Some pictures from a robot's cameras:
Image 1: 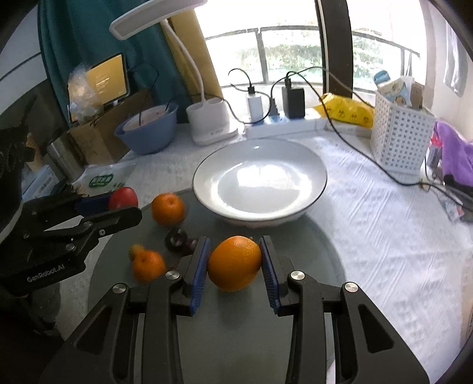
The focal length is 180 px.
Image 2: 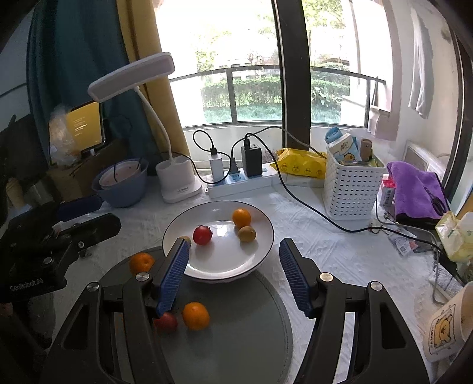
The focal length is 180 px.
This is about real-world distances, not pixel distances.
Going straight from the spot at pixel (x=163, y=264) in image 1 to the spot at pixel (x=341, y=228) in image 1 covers 7.9 inches.
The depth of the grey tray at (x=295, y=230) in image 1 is 7.6 inches.
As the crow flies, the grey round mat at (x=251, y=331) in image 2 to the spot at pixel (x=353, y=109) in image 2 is 88.1 inches.
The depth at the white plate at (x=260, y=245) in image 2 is 10.7 inches.
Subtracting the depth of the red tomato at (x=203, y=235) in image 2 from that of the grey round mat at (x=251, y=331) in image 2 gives -4.3 inches.
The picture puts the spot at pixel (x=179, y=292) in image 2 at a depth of 8.8 inches.
